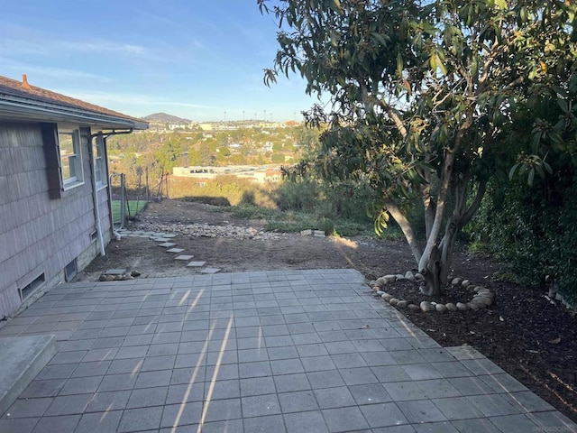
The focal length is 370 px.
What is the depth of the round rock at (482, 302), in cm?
445.3
